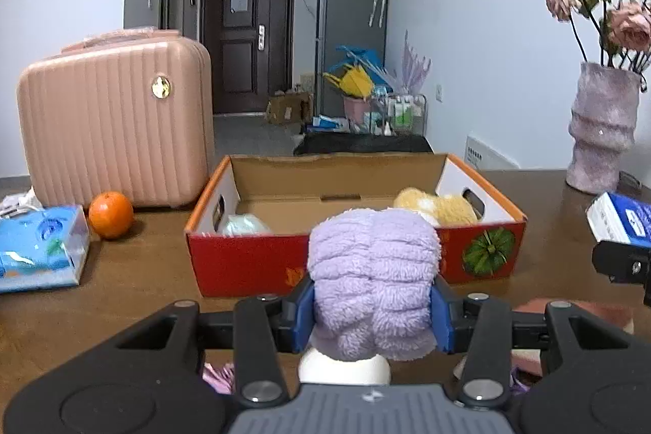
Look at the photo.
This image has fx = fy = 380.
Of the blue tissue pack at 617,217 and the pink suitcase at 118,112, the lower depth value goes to the blue tissue pack.
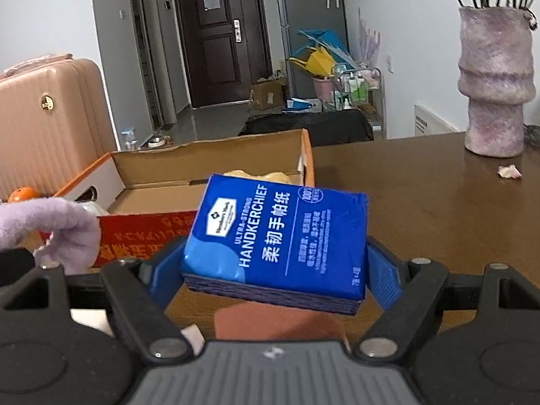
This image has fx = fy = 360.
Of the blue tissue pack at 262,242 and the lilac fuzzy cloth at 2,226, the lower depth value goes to the blue tissue pack.
